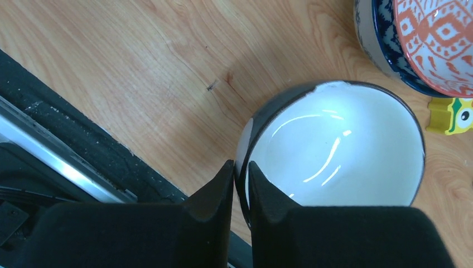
Along the tool axis, the yellow owl block sits beyond the tool tip by 6.4 cm.
Lining my fingers up with the red-patterned bowl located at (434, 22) takes a sideways move of 13.6 cm right.
The along-axis distance from the fingertips to the red-patterned bowl works out to 9.1 cm.
